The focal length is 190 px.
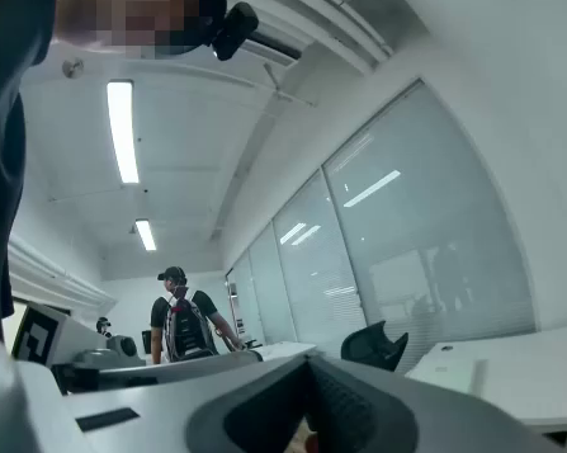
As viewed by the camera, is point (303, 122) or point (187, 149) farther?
point (187, 149)

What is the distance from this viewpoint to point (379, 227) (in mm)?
1220

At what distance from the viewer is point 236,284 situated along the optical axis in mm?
3856

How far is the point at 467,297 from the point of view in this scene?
68.3cm

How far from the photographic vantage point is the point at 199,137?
243.2cm

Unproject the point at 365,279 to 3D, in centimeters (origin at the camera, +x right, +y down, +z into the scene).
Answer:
(60.7, 38.5, 128.4)

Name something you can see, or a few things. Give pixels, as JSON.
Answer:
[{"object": "cap", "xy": [173, 274]}]

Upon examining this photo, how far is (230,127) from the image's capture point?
95.88 inches

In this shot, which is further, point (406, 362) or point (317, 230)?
point (317, 230)

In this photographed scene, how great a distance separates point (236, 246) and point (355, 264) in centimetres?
276.6

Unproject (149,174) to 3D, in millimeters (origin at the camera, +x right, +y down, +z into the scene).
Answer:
(-2003, -821, 2634)

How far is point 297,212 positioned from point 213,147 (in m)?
1.591

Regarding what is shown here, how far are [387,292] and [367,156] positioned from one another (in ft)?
3.308

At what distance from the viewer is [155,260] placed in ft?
13.474

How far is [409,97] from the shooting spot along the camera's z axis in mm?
1041

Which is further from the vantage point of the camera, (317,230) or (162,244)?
(162,244)

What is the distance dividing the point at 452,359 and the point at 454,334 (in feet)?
0.832

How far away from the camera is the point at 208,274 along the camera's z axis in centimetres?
447.9
